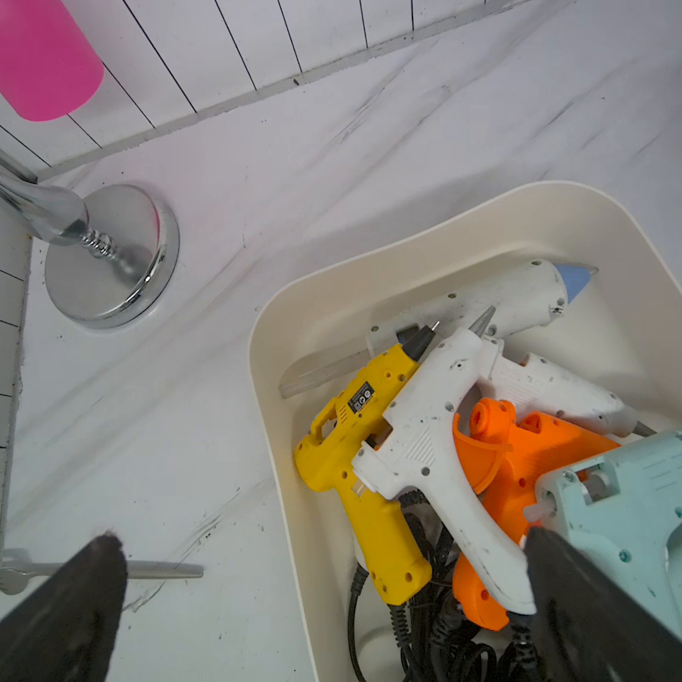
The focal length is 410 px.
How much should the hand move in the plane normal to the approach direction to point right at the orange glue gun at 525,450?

11.8 centimetres to the right and 7.6 centimetres down

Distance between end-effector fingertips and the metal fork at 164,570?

approximately 29.0 centimetres

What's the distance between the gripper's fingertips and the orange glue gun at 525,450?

approximately 17.8 centimetres

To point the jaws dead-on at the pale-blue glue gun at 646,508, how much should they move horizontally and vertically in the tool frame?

16.2 centimetres to the right and 8.0 centimetres down

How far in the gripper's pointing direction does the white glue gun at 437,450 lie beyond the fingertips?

approximately 9.8 centimetres

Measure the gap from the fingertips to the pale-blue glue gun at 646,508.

approximately 19.6 centimetres

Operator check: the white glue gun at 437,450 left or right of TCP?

right

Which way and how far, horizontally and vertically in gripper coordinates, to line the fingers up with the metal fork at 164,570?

11.5 centimetres to the left and 22.5 centimetres down

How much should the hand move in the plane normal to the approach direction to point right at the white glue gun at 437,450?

6.5 centimetres to the right and 6.6 centimetres down

